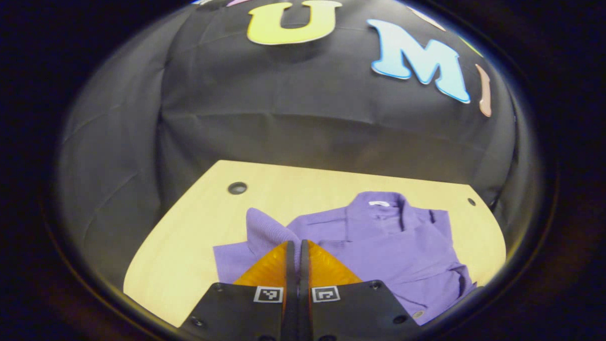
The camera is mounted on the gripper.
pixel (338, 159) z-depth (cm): 52.1
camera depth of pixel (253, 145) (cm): 54.9
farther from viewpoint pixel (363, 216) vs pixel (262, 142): pixel (262, 142)
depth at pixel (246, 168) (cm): 50.8
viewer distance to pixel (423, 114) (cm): 39.8
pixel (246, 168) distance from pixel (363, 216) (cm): 38.8
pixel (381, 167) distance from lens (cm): 51.5
